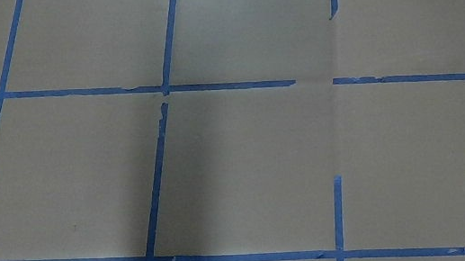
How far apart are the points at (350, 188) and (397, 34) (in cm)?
23.8
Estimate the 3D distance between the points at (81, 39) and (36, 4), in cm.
10.0
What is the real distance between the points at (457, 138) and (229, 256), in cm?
33.4
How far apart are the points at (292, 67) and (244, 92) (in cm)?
7.8
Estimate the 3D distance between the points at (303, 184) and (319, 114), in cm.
10.1
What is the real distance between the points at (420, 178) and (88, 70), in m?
0.497
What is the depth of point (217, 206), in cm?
82.3
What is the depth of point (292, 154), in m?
0.840
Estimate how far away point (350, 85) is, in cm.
87.6
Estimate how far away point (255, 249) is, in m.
0.792
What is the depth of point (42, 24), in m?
0.949
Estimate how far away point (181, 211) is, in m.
0.818
